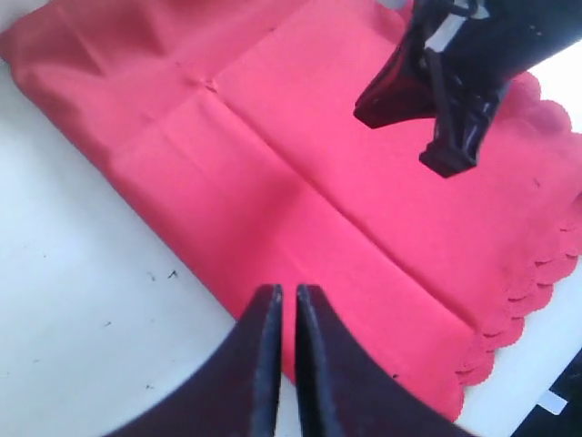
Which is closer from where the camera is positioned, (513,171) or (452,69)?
(452,69)

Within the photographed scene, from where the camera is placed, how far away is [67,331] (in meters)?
0.292

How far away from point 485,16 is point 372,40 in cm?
20.4

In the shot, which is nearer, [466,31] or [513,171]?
[466,31]

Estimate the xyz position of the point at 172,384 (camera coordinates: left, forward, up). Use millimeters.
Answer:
(76, 294, -121)

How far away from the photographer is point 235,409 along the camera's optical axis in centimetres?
6.4

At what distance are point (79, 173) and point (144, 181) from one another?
0.045 metres

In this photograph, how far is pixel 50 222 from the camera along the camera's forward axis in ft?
1.011

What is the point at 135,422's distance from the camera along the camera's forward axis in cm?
6.0

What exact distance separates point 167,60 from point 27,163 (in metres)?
0.127

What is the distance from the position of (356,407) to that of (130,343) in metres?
0.266

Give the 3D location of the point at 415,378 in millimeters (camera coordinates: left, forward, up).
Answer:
(-86, 309, -123)

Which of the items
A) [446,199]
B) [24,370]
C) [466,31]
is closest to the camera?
[466,31]

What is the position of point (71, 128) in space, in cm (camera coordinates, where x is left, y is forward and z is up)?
(15.5, 32.1, 4.9)

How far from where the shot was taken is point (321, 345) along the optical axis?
85 mm

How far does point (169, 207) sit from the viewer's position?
32.2 centimetres

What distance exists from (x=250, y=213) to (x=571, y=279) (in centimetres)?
26.3

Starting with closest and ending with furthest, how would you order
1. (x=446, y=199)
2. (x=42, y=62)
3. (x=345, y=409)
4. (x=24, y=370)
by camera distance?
(x=345, y=409), (x=24, y=370), (x=42, y=62), (x=446, y=199)

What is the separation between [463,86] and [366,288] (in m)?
0.162

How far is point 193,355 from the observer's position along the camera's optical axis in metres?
0.300

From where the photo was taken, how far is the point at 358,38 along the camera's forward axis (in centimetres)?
39.1

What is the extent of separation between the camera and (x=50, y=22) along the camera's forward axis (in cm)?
32.6
